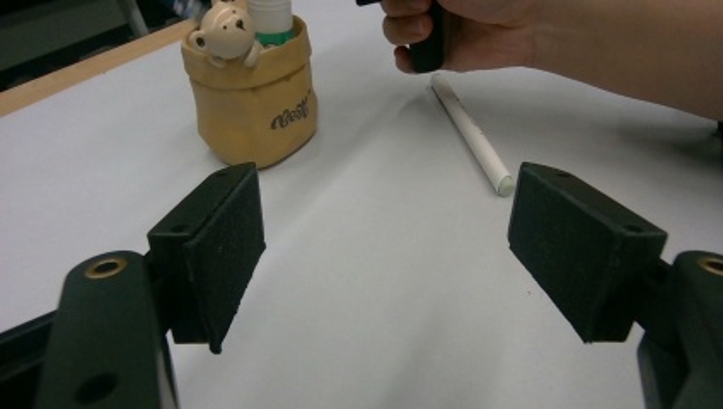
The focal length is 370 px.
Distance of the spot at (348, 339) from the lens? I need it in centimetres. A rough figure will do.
That's 17 cm.
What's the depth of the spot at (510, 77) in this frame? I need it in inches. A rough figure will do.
Looks like 13 in.
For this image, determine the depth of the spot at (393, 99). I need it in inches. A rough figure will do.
The spot at (393, 99) sits about 13 in away.
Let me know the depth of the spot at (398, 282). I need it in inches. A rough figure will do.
That's 8 in.
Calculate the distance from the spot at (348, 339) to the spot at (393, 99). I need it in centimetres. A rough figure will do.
It comes to 21 cm.
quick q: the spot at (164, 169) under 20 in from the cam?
yes
